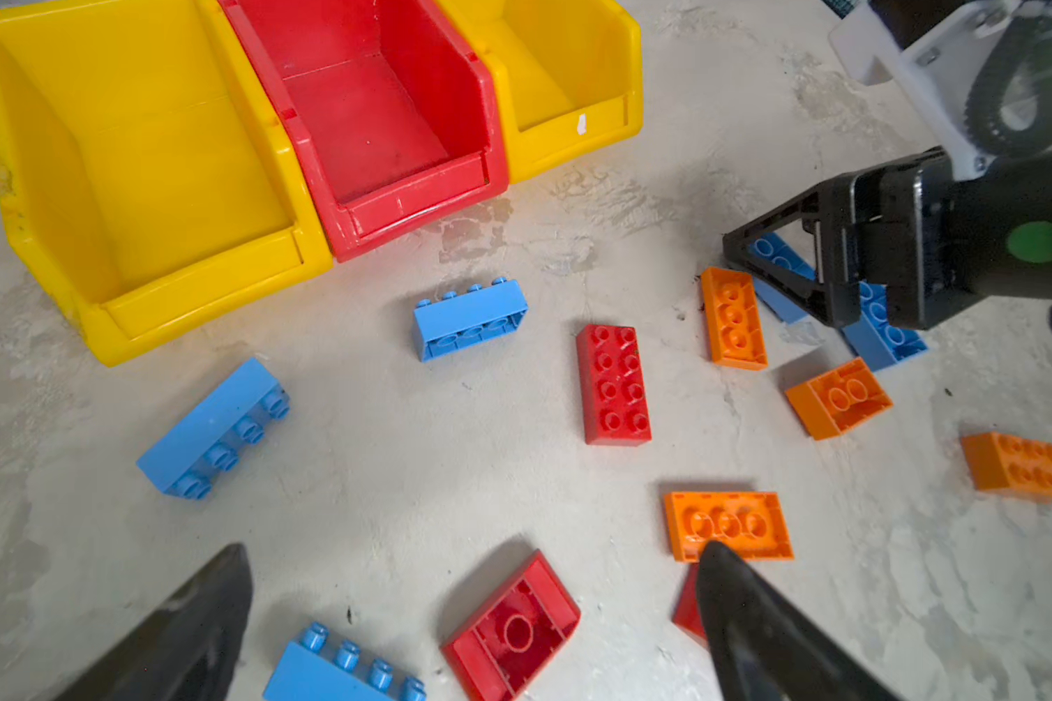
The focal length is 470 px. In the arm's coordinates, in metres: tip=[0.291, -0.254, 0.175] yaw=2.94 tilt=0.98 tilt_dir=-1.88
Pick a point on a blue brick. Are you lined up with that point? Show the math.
Blue brick: at (347, 683)
Where the gripper would land if lowered straight down: (429, 566)
Error right in the picture ≈ -0.032 m
Error up in the picture ≈ -0.039 m
Picture right, in the arm's axes = (cos(yaw), sin(yaw)) = (cos(2.94), sin(2.94)) = (-0.980, 0.200)
Picture up, in the arm's axes = (-sin(yaw), cos(yaw)) = (-0.200, -0.980)
Move = error right × picture right + error up × picture up = -0.032 × (-0.980, 0.200) + (-0.039) × (-0.200, -0.980) = (0.039, 0.032) m
New position = tip + move = (0.291, -0.254) + (0.039, 0.032) = (0.330, -0.222) m
Length of the move = √(0.039² + 0.032²) = 0.050 m
Lined up (within 0.02 m)? 0.050 ≥ 0.02, so no
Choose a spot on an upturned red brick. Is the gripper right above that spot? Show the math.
Upturned red brick: at (511, 633)
Where the gripper would land if lowered straight down: (429, 566)
Error right in the picture ≈ 0.038 m
Error up in the picture ≈ -0.026 m
Picture right, in the arm's axes = (cos(yaw), sin(yaw)) = (cos(2.94), sin(2.94)) = (-0.980, 0.200)
Picture up, in the arm's axes = (-sin(yaw), cos(yaw)) = (-0.200, -0.980)
Move = error right × picture right + error up × picture up = 0.038 × (-0.980, 0.200) + (-0.026) × (-0.200, -0.980) = (-0.032, 0.033) m
New position = tip + move = (0.291, -0.254) + (-0.032, 0.033) = (0.259, -0.221) m
Length of the move = √((-0.032)² + 0.033²) = 0.046 m
Lined up (within 0.02 m)? 0.046 ≥ 0.02, so no
